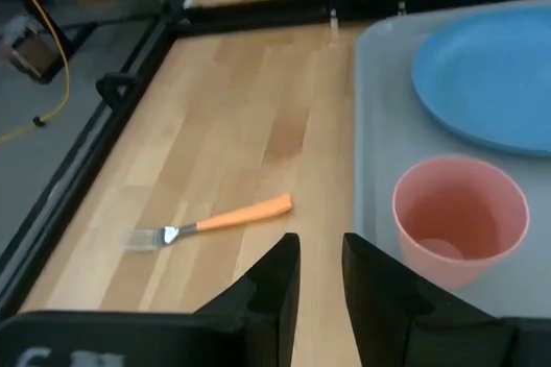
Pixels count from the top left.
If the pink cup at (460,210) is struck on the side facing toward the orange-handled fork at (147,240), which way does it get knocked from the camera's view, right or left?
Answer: Right.
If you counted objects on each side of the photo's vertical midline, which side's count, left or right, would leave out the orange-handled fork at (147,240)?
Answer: Right.
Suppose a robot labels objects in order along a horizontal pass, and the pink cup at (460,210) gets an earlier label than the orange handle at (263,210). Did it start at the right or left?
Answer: Right.
